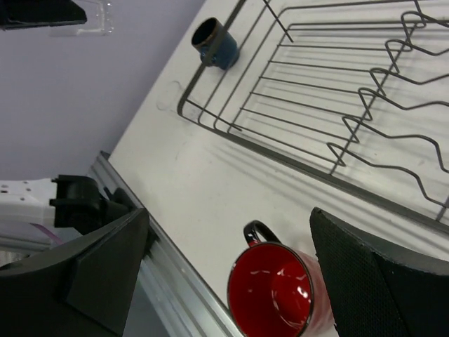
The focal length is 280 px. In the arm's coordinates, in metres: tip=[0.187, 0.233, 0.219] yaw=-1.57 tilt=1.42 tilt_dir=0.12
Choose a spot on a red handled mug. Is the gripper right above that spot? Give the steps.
Red handled mug: at (278, 298)
Going straight down, the gripper lands at: (346, 262)
Error right in the picture ≈ -0.072 m
Error up in the picture ≈ -0.032 m
Picture right, in the arm's axes = (cos(yaw), sin(yaw)) = (cos(-1.57), sin(-1.57)) = (0.001, -1.000)
Picture up, in the arm's axes = (-sin(yaw), cos(yaw)) = (1.000, 0.001)
Move = error right × picture right + error up × picture up = -0.072 × (0.001, -1.000) + (-0.032) × (1.000, 0.001) = (-0.032, 0.072) m
New position = tip + move = (0.187, 0.233) + (-0.032, 0.072) = (0.155, 0.305) m
Distance to move = √((-0.032)² + 0.072²) = 0.079 m
Lined up (within 0.02 m)? 0.079 ≥ 0.02, so no
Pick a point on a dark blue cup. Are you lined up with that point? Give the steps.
Dark blue cup: at (225, 57)
Going straight down, the gripper lands at: (346, 262)
Error right in the picture ≈ -0.133 m
Error up in the picture ≈ 0.378 m
Picture right, in the arm's axes = (cos(yaw), sin(yaw)) = (cos(-1.57), sin(-1.57)) = (0.001, -1.000)
Picture up, in the arm's axes = (-sin(yaw), cos(yaw)) = (1.000, 0.001)
Move = error right × picture right + error up × picture up = -0.133 × (0.001, -1.000) + 0.378 × (1.000, 0.001) = (0.378, 0.133) m
New position = tip + move = (0.187, 0.233) + (0.378, 0.133) = (0.565, 0.366) m
Distance to move = √(0.378² + 0.133²) = 0.401 m
Lined up (within 0.02 m)? 0.401 ≥ 0.02, so no
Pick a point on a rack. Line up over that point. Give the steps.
Rack: at (334, 91)
Going straight down, the gripper lands at: (346, 262)
Error right in the picture ≈ 0.030 m, ignoring height (the point only appears left of the landing spot because of the viewpoint)
Error up in the picture ≈ 0.221 m
Picture right, in the arm's axes = (cos(yaw), sin(yaw)) = (cos(-1.57), sin(-1.57)) = (0.001, -1.000)
Picture up, in the arm's axes = (-sin(yaw), cos(yaw)) = (1.000, 0.001)
Move = error right × picture right + error up × picture up = 0.030 × (0.001, -1.000) + 0.221 × (1.000, 0.001) = (0.221, -0.030) m
New position = tip + move = (0.187, 0.233) + (0.221, -0.030) = (0.408, 0.203) m
Distance to move = √(0.221² + (-0.030)²) = 0.223 m
Lined up before moving (within 0.02 m)? 0.223 ≥ 0.02, so no
